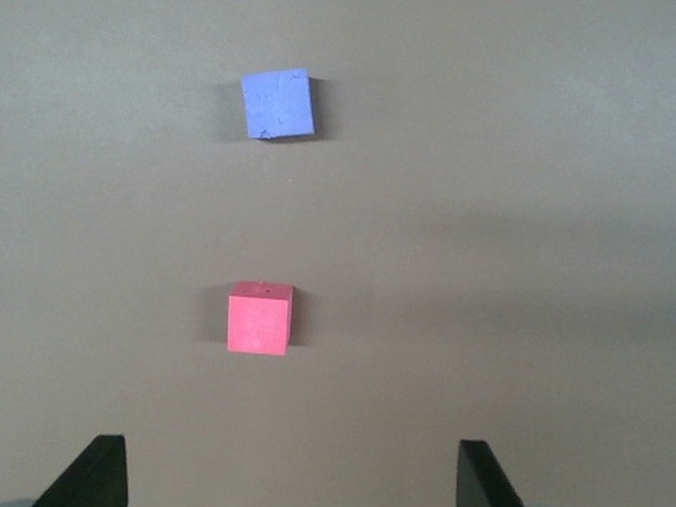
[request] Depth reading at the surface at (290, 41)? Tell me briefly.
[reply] About 571 millimetres from the camera.
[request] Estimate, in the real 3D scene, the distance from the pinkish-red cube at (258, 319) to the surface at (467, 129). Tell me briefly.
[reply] Around 292 millimetres.
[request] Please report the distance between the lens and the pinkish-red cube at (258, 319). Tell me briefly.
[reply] About 565 millimetres from the camera.
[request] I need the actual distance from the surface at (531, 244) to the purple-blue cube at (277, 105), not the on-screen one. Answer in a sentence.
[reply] That's roughly 308 millimetres.
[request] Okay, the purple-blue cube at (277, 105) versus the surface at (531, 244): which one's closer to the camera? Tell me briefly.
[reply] Should be the purple-blue cube at (277, 105).
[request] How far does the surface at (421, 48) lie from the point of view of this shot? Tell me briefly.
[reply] Estimated at 574 millimetres.
